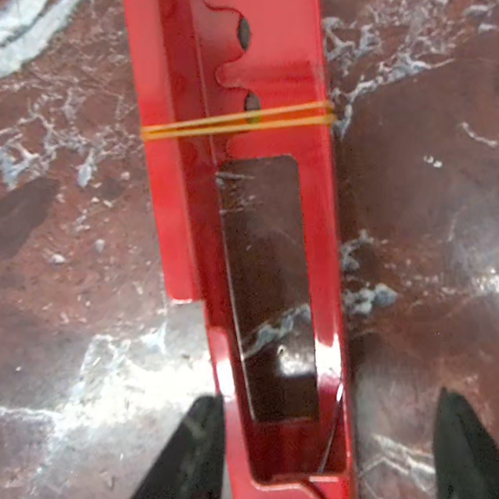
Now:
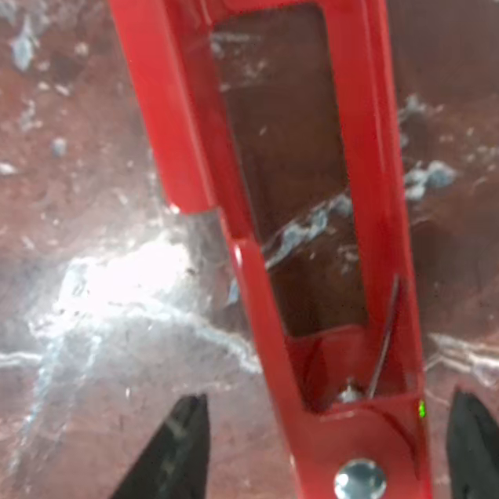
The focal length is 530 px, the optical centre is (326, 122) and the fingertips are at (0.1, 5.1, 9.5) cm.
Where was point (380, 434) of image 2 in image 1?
out of view
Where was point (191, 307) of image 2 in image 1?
[181, 386]
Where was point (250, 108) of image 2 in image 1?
[240, 229]
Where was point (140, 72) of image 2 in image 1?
[157, 198]
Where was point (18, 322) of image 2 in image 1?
[46, 383]
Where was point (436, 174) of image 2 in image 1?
[381, 294]
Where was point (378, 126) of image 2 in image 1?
[329, 251]
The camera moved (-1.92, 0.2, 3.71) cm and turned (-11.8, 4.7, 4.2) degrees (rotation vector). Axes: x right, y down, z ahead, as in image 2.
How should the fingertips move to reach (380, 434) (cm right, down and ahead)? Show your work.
In image 1: out of view, so can't triangulate
Estimated depth ≈ 10.0 cm
Right of the camera ≈ 1.0 cm
Down from the camera ≈ 5.5 cm
Offset = (right, down, depth) - fingertips = (1.0, 5.5, 10.0) - (0.1, 5.1, 9.5) = (0.9, 0.4, 0.5) cm
Is that point where the fingertips would close? yes
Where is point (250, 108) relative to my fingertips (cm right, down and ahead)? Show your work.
In image 1: (240, 229)
Lens distortion: small
Without the rotation = (240, 229) rotated by (11.8, -4.7, -4.2) degrees = (201, 127)
Parallax in x = 201 - 250 = -49 px
Pixels from centre = 201 - 326 = -125 px
Depth = (focal length * move right - pixels from centre * move ahead) / parallax = (530 * (-1.92) - (-125) * 3.71) / (-49) = (-1017.6 - (-463.75)) / (-49) = -553.85 / (-49) = 11.3 cm
Right of the camera = (x - centre x) * depth / focal length = (250 - 326) * 11.3 / 530 = -1.6 cm
Down from the camera = (y - centre y) * depth / focal length = (108 - 122) * 11.3 / 530 = -0.3 cm
Offset = (right, down, depth) - fingertips = (-1.6, -0.3, 11.3) - (0.1, 5.1, 9.5) = (-1.7, -5.4, 1.8) cm
Is that point where the fingertips would close? no
